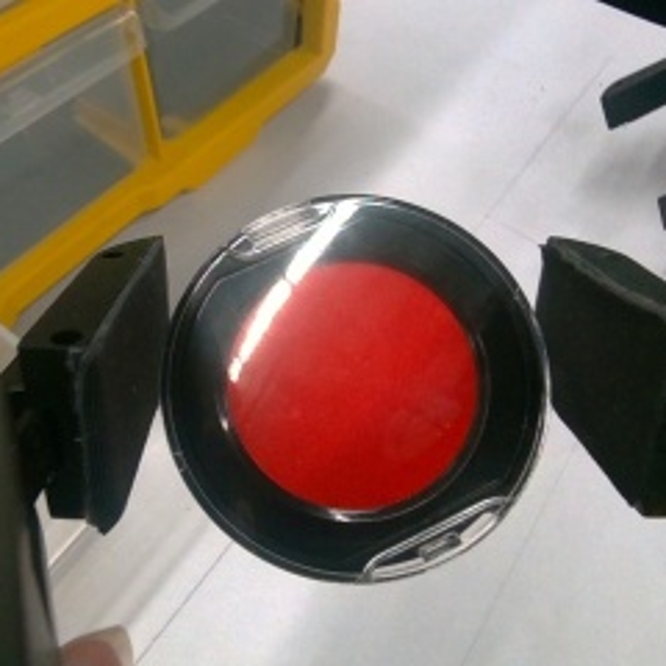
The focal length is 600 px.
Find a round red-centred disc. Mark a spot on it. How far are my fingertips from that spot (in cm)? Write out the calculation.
Where the fingertips would meet: at (340, 307), depth ≈ 10.8 cm
Round red-centred disc: at (351, 364), depth ≈ 8.9 cm
Forward = object depth − fingertip depth = 8.9 − 10.8 = -1.9 cm
Right of the fingertips ≈ 0.1 cm
Down from the fingertips ≈ 0.9 cm
Straight-line distance = √(forward² + right² + down²) = √((-1.9)² + 0.1² + 0.9²) = 2.1 cm
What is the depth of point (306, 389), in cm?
8.8
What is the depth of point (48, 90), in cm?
21.2
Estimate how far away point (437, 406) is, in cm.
8.8
